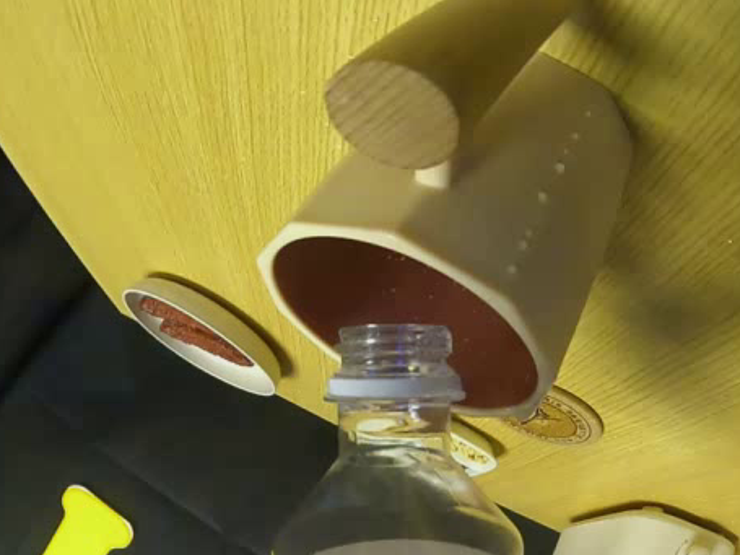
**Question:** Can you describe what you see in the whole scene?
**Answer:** I see a wooden tabletop at a tilted angle, with a cream, many-sided vessel that has a thick wooden handle and a dark red interior. The neck of a clear bottle is in front of its opening. A shallow dish, a round patterned disc and a few other pale items are around it, with a dark area and a bright yellow object at the lower left.

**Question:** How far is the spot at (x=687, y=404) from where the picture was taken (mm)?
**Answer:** 266 millimetres

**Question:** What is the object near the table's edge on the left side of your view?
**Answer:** It is a shallow, pale round dish with some reddish-brown material in it.

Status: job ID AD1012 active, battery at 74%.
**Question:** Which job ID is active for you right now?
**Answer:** AD1012

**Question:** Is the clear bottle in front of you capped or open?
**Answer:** Open, with no cap on

